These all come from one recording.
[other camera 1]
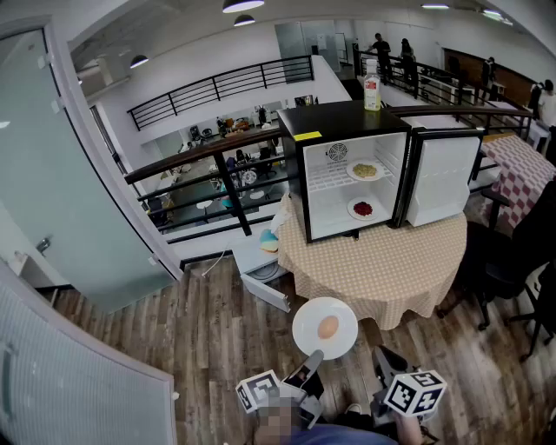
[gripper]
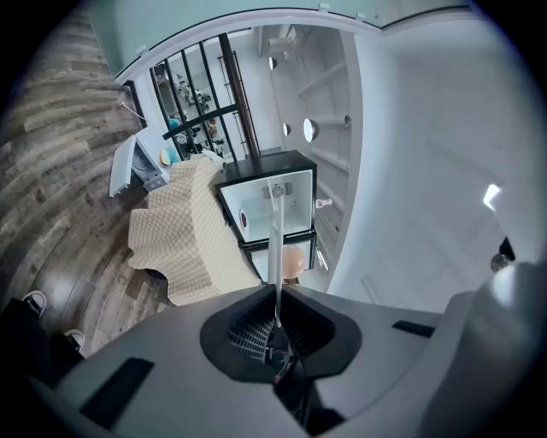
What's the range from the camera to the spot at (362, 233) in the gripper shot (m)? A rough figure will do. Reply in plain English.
2.22 m or so.
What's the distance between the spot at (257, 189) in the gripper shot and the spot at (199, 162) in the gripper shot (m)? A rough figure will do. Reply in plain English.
It's about 0.38 m.
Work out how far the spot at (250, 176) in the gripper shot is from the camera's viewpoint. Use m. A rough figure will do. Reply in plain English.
I'd estimate 0.53 m.
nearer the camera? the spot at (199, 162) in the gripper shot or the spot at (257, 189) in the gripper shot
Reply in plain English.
the spot at (199, 162) in the gripper shot
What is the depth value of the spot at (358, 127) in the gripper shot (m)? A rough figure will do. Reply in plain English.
It's roughly 1.13 m from the lens.
